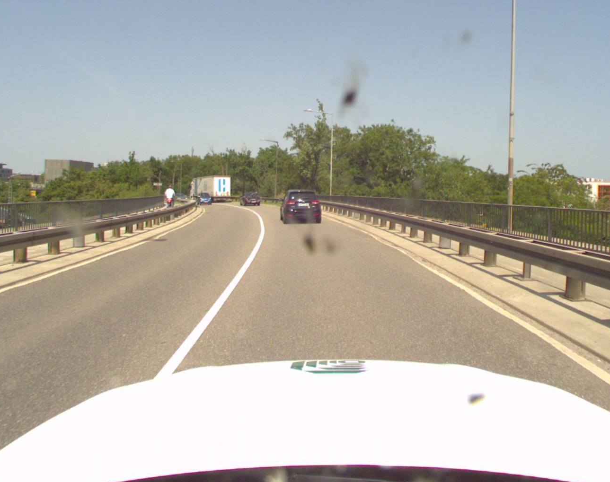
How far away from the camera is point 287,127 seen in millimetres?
54401

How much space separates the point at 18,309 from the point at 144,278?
2.27m

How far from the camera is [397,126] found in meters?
43.5

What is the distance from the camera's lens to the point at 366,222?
19986mm

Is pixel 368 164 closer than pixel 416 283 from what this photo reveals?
No

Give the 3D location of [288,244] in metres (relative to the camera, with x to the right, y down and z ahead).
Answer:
(-0.44, 0.07, 13.18)

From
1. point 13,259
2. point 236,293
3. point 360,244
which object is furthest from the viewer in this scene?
point 360,244

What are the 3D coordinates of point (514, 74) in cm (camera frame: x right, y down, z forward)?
(647, -502, 1337)

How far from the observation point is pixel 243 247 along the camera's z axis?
12716 mm

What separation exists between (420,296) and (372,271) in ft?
6.66

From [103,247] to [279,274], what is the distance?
21.2ft

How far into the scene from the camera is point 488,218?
14.6 m

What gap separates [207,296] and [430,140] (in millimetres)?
40133

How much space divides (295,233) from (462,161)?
4567 cm

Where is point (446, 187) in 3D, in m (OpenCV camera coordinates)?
(13.68, -5.16, 43.39)

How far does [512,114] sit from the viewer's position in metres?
13.5

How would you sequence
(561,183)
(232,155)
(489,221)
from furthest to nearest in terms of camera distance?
(232,155) → (561,183) → (489,221)

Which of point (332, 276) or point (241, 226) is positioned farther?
point (241, 226)

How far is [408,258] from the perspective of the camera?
10.0 metres

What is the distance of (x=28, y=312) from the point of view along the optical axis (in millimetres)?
6162

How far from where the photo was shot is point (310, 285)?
743cm

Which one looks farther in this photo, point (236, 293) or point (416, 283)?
point (416, 283)

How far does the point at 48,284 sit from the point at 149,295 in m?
2.30
